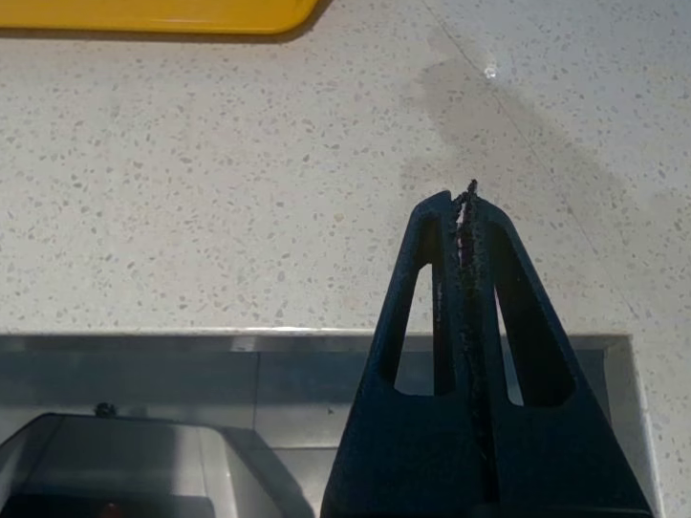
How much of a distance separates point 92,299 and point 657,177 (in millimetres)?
304

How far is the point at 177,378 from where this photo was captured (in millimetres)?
1158

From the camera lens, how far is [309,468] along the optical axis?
110.4cm

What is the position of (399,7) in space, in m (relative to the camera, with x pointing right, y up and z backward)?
(0.034, 0.154, -0.374)

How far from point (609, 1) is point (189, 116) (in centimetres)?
26.8

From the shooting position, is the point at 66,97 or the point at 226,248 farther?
the point at 66,97

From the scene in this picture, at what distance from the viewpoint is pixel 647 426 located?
285 mm

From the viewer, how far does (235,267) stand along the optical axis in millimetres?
315

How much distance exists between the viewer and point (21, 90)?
0.353 meters

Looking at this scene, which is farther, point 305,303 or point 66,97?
point 66,97

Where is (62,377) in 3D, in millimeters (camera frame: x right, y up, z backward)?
(-506, -214, -1158)

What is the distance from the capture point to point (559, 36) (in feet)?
1.199

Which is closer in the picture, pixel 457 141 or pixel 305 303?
pixel 305 303

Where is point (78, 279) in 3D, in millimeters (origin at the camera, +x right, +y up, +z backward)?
(-130, -10, -313)

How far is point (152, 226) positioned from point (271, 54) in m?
0.122

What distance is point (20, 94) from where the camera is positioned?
352 millimetres

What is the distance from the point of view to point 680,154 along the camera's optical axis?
33.6 cm

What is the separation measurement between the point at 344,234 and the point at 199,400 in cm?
90.5

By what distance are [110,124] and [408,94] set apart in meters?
0.165

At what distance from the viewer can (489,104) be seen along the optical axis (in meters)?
0.348

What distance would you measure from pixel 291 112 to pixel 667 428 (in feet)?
0.833
